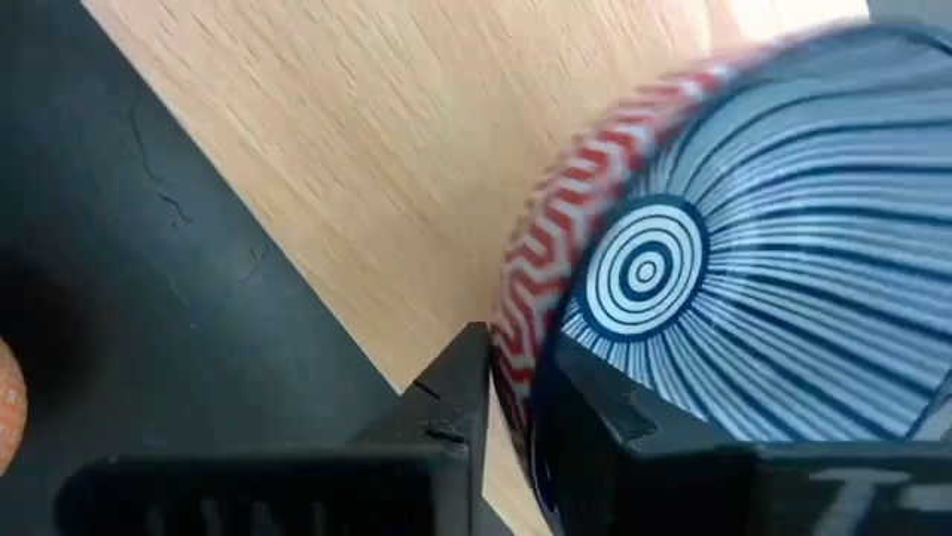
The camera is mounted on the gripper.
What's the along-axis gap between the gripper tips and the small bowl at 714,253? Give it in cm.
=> 1.5 centimeters
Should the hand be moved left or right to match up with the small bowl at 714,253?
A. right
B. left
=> A
